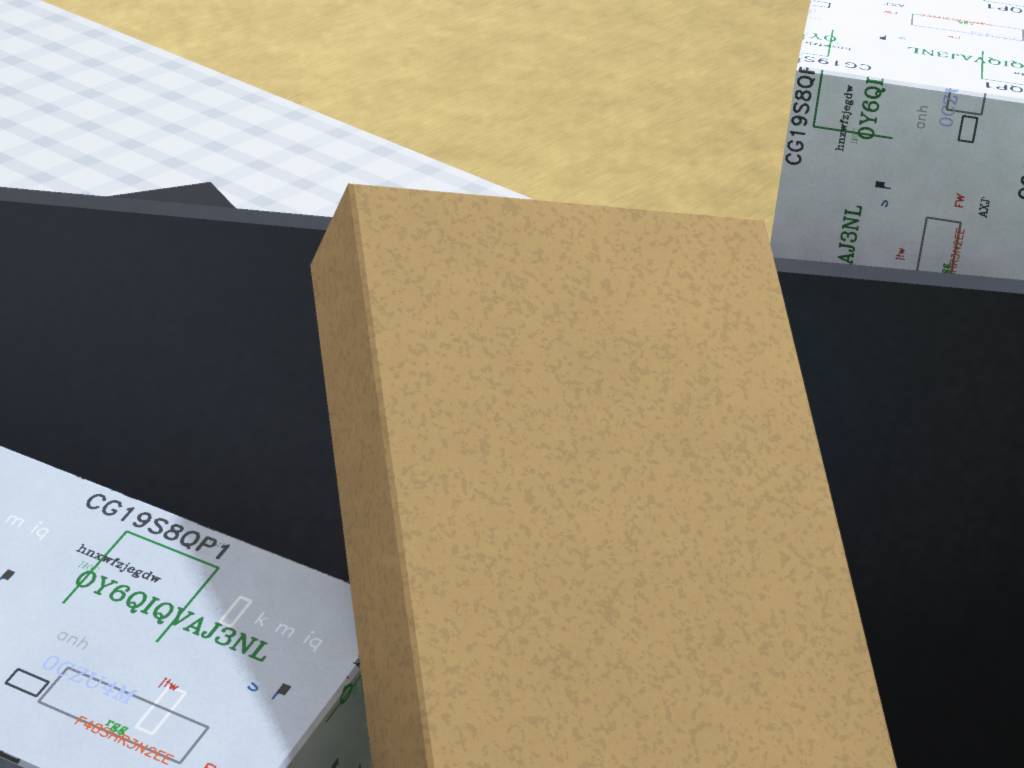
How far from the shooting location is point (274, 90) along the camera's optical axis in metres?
3.163

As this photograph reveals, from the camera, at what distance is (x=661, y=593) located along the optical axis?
43.0 cm

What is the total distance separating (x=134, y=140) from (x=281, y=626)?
0.592 m

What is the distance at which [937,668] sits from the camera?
61.1cm

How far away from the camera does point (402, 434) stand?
43.0 cm

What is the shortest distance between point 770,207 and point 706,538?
2.567 m

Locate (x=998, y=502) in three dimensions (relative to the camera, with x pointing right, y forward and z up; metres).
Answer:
(0.115, 0.588, -0.028)

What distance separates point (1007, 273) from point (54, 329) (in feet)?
0.735

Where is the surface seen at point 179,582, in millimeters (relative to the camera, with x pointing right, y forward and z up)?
(-60, 450, -36)

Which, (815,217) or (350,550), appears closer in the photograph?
(350,550)

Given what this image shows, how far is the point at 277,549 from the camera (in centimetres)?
60.1

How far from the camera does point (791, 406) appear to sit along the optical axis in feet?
1.518

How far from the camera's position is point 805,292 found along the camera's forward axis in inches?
22.16

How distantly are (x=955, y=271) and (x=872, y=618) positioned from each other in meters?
0.086

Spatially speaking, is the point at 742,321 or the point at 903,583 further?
the point at 903,583

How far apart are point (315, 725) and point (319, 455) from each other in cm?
16.8

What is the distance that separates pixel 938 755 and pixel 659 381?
0.685 feet

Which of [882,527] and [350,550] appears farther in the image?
[882,527]

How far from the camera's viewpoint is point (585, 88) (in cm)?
325.9

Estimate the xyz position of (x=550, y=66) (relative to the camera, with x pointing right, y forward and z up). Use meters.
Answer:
(0.051, 3.316, 0.422)

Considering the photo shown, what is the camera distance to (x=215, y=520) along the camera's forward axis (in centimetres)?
59.7
